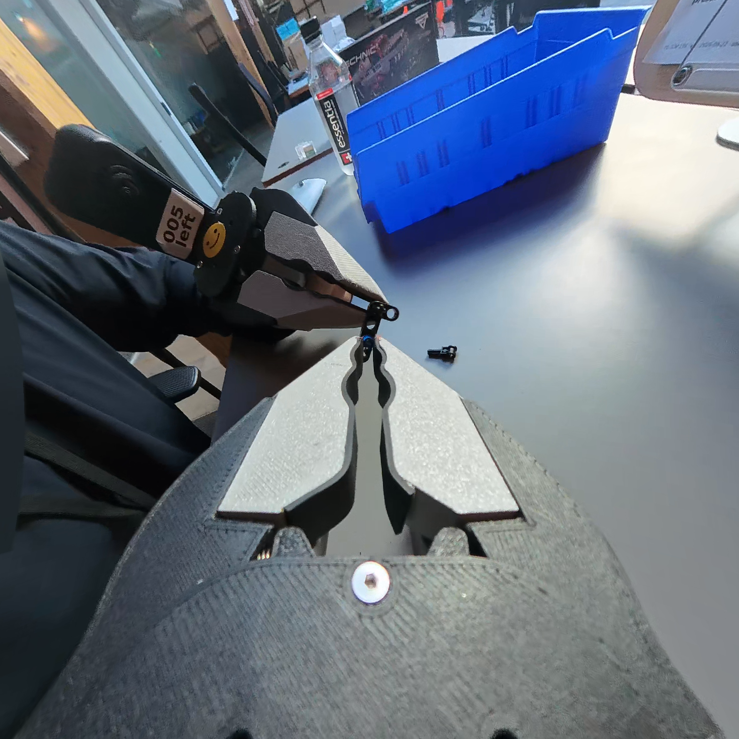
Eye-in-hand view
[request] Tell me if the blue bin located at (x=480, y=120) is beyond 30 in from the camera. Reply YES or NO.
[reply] NO
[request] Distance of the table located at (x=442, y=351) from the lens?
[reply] 9.7 in
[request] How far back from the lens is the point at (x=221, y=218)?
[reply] 8.6 in
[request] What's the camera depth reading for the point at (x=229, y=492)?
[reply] 2.7 in
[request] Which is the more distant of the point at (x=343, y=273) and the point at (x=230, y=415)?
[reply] the point at (x=230, y=415)
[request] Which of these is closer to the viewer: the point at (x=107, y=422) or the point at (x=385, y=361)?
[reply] the point at (x=385, y=361)
